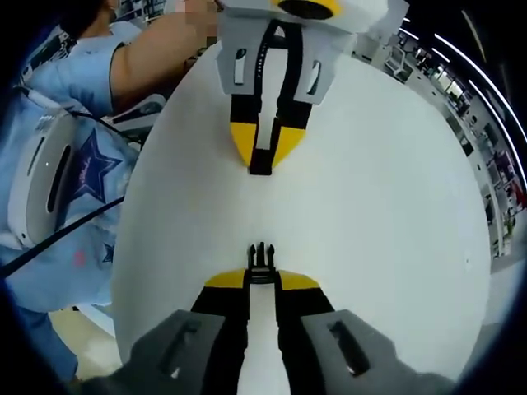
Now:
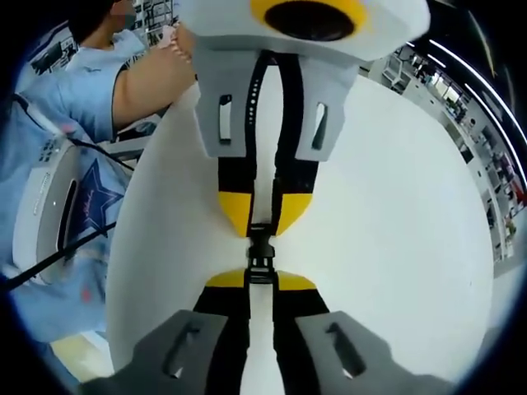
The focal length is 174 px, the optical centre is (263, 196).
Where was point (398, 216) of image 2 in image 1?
[395, 180]
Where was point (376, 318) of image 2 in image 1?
[378, 277]
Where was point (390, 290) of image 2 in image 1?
[391, 249]
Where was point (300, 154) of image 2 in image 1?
[297, 97]
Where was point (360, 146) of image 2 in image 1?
[356, 116]
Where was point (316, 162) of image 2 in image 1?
[310, 104]
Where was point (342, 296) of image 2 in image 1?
[343, 248]
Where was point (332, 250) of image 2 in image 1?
[330, 201]
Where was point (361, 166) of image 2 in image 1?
[357, 132]
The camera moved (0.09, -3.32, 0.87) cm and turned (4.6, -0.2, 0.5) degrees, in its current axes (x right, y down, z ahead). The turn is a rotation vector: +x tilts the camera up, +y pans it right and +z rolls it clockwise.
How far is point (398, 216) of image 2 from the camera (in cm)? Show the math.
In image 1: (395, 180)
Lens distortion: too large to triangulate
Depth ≈ 17.0 cm
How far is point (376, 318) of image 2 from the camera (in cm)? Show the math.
In image 1: (378, 277)
Lens distortion: too large to triangulate
Depth ≈ 11.1 cm
